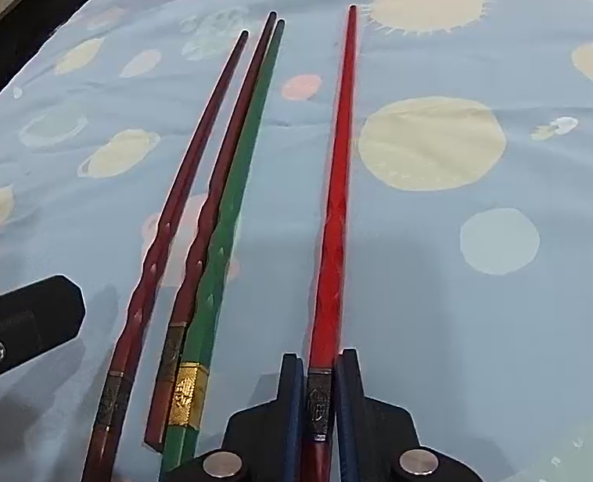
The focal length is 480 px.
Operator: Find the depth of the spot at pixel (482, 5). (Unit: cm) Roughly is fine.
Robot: About 21 centimetres from the camera.
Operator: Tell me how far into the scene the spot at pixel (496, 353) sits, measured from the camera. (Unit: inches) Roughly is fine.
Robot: Approximately 5 inches.
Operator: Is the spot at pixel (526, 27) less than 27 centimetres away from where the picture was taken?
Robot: Yes.
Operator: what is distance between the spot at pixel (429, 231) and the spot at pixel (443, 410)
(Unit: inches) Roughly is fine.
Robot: It's about 2 inches.
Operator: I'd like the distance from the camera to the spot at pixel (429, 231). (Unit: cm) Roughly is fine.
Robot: Its depth is about 15 centimetres.
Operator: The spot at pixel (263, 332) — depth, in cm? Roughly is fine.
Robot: It's roughly 14 centimetres from the lens.
